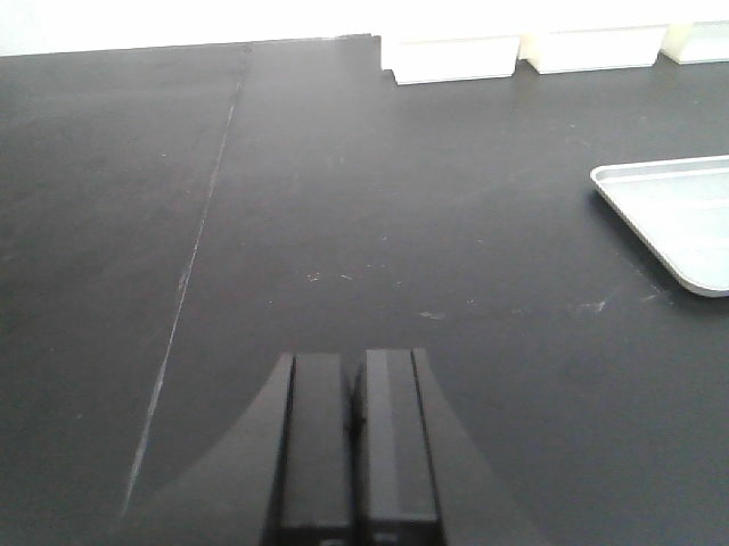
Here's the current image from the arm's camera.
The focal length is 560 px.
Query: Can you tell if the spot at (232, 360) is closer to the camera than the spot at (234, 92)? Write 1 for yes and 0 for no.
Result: 1
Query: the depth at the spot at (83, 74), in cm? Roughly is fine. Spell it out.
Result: Sixty-nine centimetres.
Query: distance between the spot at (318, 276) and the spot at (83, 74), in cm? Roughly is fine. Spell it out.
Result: Fifty centimetres.
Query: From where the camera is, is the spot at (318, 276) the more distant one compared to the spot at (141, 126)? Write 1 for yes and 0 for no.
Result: 0
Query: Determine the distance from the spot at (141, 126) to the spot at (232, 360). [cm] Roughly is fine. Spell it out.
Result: Thirty-four centimetres.
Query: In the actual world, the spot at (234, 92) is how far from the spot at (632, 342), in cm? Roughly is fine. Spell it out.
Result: Forty-eight centimetres.
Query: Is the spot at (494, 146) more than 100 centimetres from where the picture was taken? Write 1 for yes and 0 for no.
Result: 0
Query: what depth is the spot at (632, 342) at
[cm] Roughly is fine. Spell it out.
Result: Thirty centimetres.
